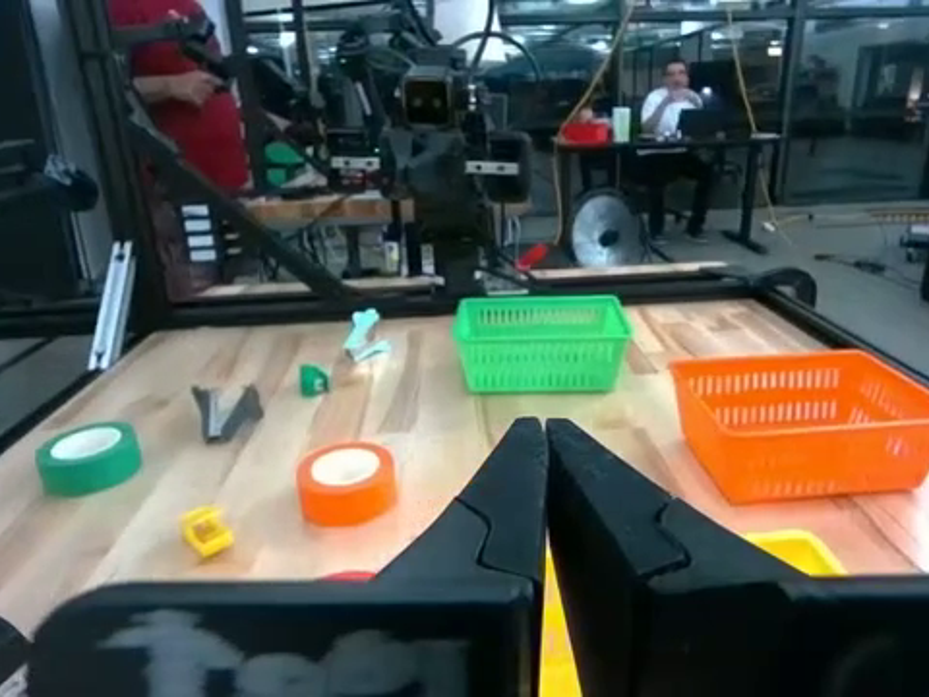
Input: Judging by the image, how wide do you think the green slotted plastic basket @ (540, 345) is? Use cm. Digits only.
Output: 13.9
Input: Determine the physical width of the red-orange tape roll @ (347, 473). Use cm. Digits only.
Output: 5.8
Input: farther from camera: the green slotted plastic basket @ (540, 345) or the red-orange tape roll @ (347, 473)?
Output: green slotted plastic basket
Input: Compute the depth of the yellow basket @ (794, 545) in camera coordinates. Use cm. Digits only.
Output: 26.9
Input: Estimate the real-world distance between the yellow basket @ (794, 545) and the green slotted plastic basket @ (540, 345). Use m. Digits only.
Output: 0.283
